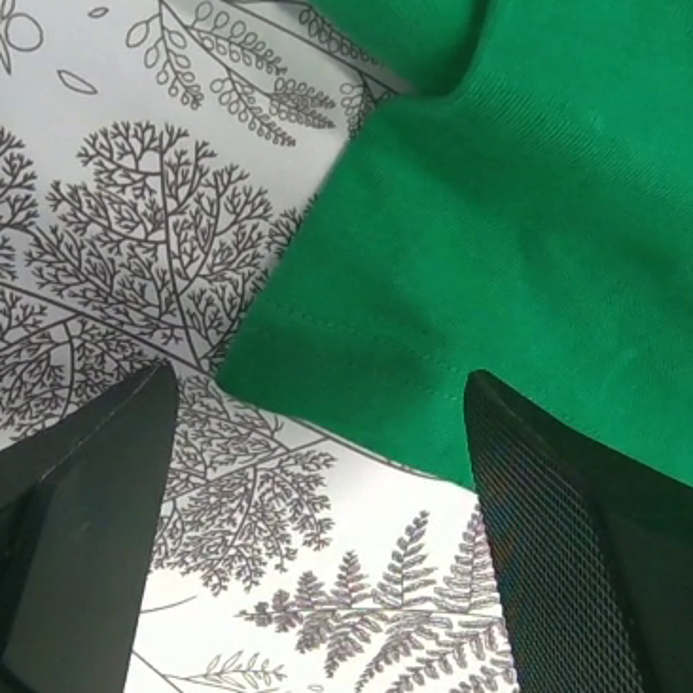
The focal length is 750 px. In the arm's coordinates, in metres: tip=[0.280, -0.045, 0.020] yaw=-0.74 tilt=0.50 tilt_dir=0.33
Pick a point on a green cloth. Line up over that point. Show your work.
Green cloth: pixel (648, 199)
Where the gripper would land: (305, 369)
Gap right in the picture ≈ 0.059 m
Gap up in the picture ≈ 0.039 m
Picture right, in the arm's axes = (cos(yaw), sin(yaw)) = (cos(-0.74), sin(-0.74)) = (0.738, -0.674)
Picture up, in the arm's axes = (-sin(yaw), cos(yaw)) = (0.674, 0.738)
Move = gap right · picture right + gap up · picture up = 0.059 · (0.738, -0.674) + 0.039 · (0.674, 0.738) = (0.070, -0.011) m
New position = tip + move = (0.280, -0.045) + (0.070, -0.011) = (0.350, -0.056) m
Length of the move = √(0.070² + (-0.011)²) = 0.071 m
Already lined up (within 0.02 m)? 0.071 ≥ 0.02, so no
